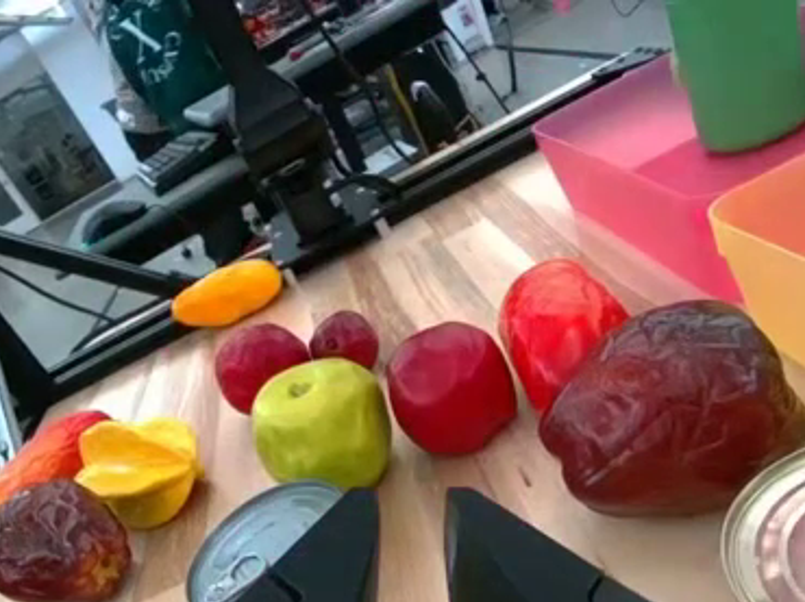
Comparing the apple at [323, 424] and the dark red fruit at [347, 337], the more distant object is the dark red fruit.
In reality, the apple at [323, 424] is 2.8 inches wide.
The camera depth at the tin can at [268, 522] is 13.6 inches.
